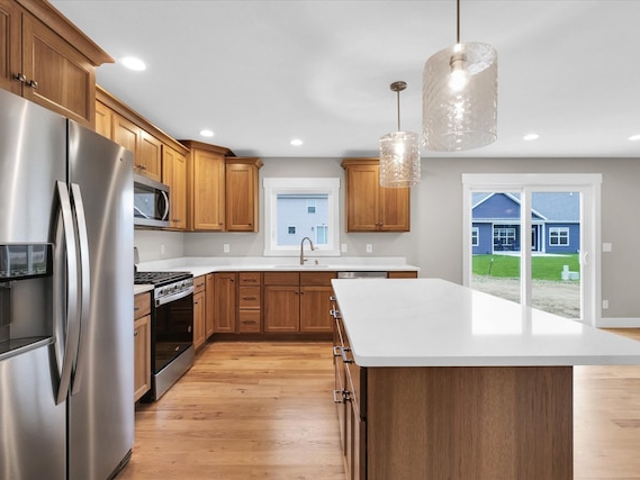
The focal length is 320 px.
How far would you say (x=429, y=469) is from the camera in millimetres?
915

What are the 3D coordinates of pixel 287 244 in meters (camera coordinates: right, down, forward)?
(-0.46, 0.06, 4.53)

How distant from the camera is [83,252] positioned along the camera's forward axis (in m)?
1.28

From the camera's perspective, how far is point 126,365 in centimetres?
169

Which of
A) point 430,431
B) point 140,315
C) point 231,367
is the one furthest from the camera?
point 231,367

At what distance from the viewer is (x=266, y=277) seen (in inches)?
149

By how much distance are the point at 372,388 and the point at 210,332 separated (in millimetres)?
3062

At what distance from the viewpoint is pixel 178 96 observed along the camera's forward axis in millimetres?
2598

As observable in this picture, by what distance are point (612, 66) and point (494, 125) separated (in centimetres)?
161

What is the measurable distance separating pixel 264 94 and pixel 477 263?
365cm

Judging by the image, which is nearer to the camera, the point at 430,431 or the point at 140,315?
the point at 430,431

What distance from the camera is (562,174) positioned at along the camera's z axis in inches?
176

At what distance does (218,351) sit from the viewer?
3.49m

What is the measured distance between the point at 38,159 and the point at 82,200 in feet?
0.76

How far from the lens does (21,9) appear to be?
134 cm

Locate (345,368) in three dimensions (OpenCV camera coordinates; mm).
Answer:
(115, 569, 1421)

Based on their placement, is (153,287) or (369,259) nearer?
(153,287)

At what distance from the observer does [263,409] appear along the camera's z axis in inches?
88.8

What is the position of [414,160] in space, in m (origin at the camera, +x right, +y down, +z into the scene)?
(0.73, -0.62, 2.47)

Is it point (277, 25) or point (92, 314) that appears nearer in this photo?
point (92, 314)

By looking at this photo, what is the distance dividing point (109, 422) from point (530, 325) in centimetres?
189

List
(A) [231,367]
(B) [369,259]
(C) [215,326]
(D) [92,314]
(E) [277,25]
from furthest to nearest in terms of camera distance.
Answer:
(B) [369,259] > (C) [215,326] > (A) [231,367] > (E) [277,25] > (D) [92,314]

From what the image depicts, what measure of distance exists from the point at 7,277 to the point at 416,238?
13.6 ft
